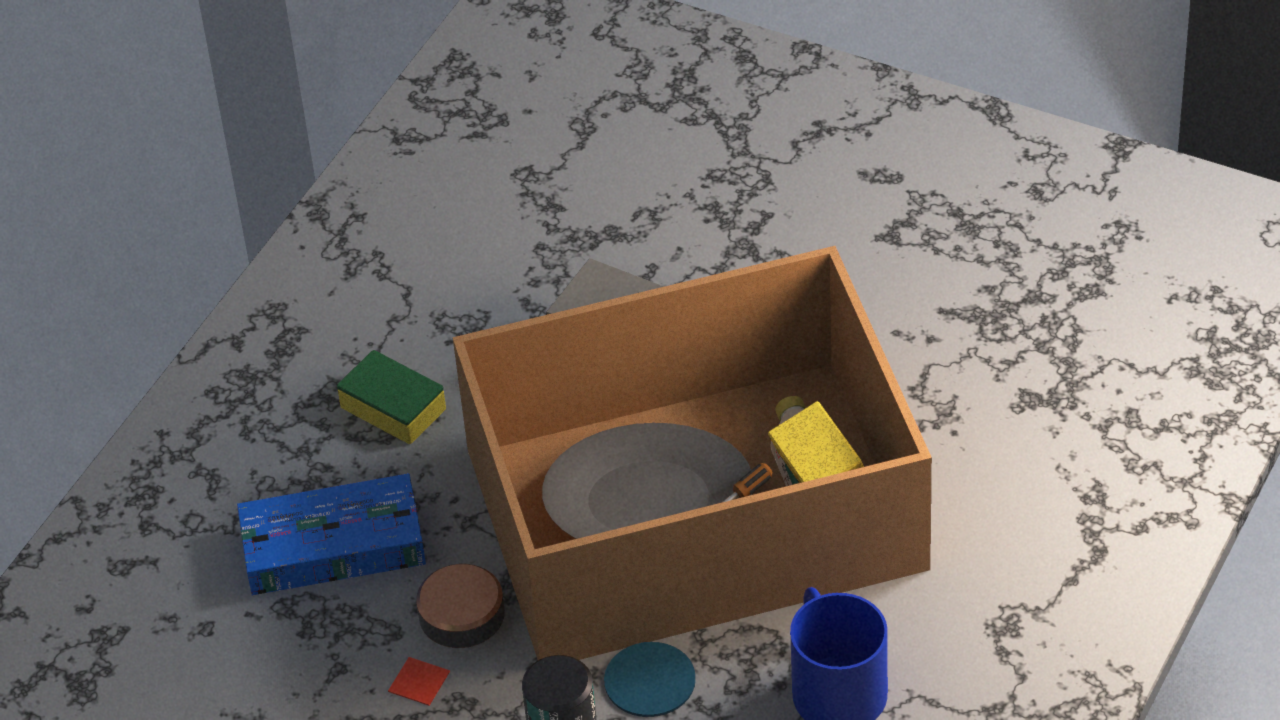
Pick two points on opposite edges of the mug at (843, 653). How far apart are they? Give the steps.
True size ≈ 9.0 cm
Opposite edges: (791, 653), (887, 653)
Size in the image = 887 - 791 = 96 px
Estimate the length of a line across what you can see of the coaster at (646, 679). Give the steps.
True size ≈ 8.8 cm
Opposite edges: (604, 679), (695, 679)
Size in the image = 695 - 604 = 91 px
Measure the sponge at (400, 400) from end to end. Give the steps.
True size ≈ 10.4 cm
Opposite edges: (348, 373), (435, 419)
Size in the image = √((435 - 348)² + (419 - 373)²) = 98 px
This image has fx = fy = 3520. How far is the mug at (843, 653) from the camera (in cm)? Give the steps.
Distance from the camera = focal length · true size / size in the image = 3520 · 9.0 / 96 = 330.0 cm
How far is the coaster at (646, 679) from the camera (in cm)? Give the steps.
Distance from the camera = focal length · true size / size in the image = 3520 · 8.8 / 91 = 340.4 cm
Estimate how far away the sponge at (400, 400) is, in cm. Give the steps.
Distance from the camera = focal length · true size / size in the image = 3520 · 10.4 / 98 = 373.6 cm
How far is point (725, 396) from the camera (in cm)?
365.8
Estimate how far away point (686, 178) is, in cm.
388.5
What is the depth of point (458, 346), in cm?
349.7
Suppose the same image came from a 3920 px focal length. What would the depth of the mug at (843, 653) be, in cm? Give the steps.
Distance from the camera = focal length · true size / size in the image = 3920 · 9.0 / 96 = 367.5 cm
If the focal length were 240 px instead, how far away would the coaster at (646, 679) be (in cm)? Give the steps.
Distance from the camera = focal length · true size / size in the image = 240 · 8.8 / 91 = 23.2 cm
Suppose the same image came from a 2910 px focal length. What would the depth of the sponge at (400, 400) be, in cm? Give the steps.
Distance from the camera = focal length · true size / size in the image = 2910 · 10.4 / 98 = 308.8 cm
